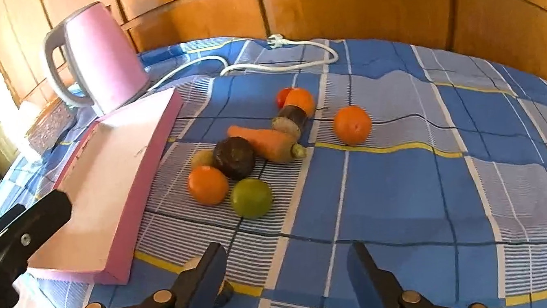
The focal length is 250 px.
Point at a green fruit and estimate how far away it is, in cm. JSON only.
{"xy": [251, 197], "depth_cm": 18.9}
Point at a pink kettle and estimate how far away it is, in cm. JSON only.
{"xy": [104, 65], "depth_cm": 34.1}
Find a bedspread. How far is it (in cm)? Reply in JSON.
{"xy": [477, 190], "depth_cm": 17.8}
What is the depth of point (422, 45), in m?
0.404
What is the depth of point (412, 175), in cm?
20.3
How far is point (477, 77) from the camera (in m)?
0.301
